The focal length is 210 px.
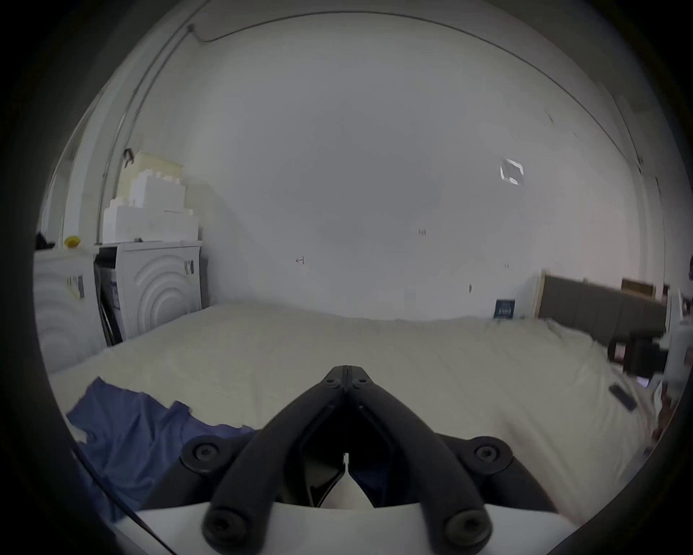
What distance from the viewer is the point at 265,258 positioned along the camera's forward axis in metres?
1.069

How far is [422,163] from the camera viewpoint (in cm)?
96.8

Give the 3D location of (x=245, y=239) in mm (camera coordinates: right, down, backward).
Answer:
(-574, -222, -1060)

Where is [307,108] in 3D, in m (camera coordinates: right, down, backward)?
(-0.233, -1.003, -0.929)

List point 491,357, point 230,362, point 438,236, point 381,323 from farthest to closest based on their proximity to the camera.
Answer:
point 438,236
point 381,323
point 491,357
point 230,362

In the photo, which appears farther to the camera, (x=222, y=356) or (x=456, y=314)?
(x=456, y=314)

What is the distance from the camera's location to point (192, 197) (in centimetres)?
103.0

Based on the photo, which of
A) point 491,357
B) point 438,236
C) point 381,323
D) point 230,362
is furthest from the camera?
point 438,236

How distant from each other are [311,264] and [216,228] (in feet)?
2.111

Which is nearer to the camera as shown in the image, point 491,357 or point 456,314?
point 491,357

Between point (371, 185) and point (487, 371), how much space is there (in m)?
0.971

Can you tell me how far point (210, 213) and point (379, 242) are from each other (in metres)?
1.031

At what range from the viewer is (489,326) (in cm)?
88.9

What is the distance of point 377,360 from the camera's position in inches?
23.29

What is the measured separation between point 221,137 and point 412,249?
1401 millimetres

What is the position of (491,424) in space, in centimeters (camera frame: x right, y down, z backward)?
(30.9, 31.3, -29.4)

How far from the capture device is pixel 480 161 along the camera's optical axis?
949 millimetres

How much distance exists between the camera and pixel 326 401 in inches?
2.97

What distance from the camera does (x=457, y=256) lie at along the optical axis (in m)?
1.034

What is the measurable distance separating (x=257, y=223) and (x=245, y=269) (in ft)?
0.886

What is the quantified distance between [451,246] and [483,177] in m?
0.506

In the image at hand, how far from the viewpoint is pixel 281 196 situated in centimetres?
101.8

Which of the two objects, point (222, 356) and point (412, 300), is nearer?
point (222, 356)
